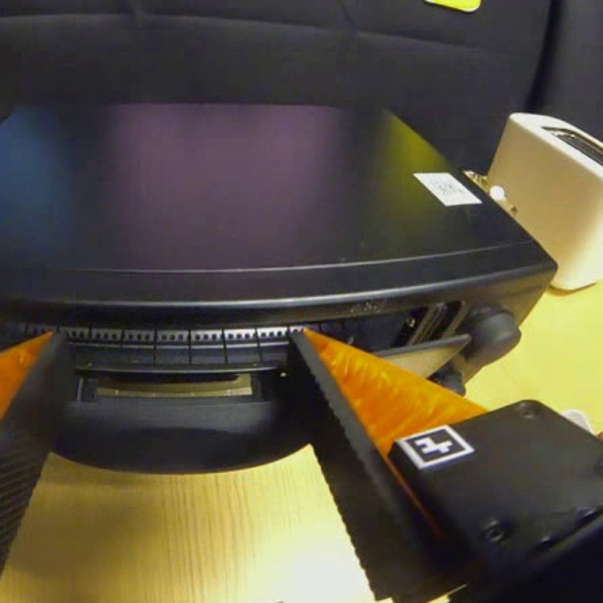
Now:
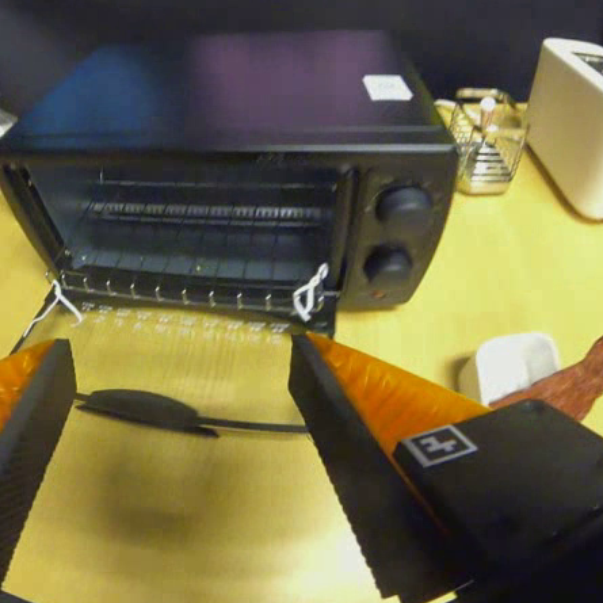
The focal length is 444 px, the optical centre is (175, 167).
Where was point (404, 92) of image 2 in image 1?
[468, 195]
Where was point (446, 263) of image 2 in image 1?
hidden
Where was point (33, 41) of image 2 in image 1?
out of view
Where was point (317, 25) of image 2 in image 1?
[255, 91]
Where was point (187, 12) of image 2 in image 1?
[107, 67]
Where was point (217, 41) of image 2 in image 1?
[193, 109]
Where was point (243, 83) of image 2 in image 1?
[272, 178]
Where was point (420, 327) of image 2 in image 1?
hidden
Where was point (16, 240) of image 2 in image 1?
out of view
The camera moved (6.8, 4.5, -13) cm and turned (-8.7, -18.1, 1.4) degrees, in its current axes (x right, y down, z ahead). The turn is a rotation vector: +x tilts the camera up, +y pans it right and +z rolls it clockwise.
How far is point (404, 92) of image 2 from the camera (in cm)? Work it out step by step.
Match in image 1: (468, 195)
Lens distortion: too large to triangulate
Depth ≈ 28.2 cm
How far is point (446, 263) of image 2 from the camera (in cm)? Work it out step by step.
Match in image 1: hidden, so can't triangulate
Depth ≈ 33.8 cm
